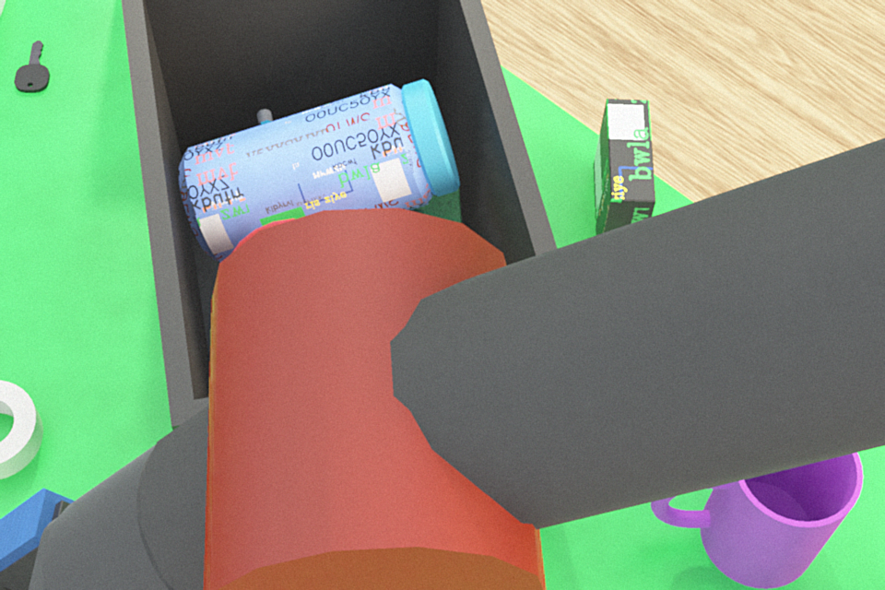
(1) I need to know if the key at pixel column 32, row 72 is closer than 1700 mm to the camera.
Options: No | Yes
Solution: Yes
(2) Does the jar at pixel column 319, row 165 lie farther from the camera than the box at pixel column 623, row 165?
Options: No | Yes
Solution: No
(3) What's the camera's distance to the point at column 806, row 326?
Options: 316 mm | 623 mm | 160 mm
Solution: 316 mm
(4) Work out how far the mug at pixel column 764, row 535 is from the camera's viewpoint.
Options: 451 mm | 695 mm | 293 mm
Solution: 695 mm
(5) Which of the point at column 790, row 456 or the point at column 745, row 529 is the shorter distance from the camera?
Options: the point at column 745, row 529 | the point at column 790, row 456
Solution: the point at column 790, row 456
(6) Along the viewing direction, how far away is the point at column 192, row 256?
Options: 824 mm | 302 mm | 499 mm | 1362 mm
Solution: 824 mm
